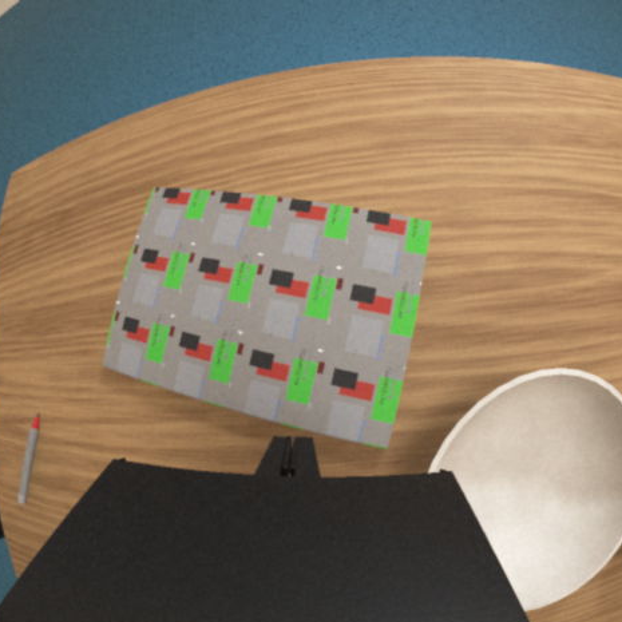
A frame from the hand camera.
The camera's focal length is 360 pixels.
lateral and vertical fingertip move to the pen @ (28, 460): 0.25 meters left, then 0.09 meters down
vertical aim offset for the book @ (273, 308), gripper frame: 0.04 meters up
the bowl @ (550, 478) offset left or right of the jaws: 0.16 meters right
lateral move to align with the point at (538, 68): 0.21 meters right
the pen @ (28, 460) forward offset from the fingertips along the tool axis: 0.07 meters
the point at (305, 359) distance from fingertips: 0.07 meters
the book @ (273, 308) L/R of the jaws: Left
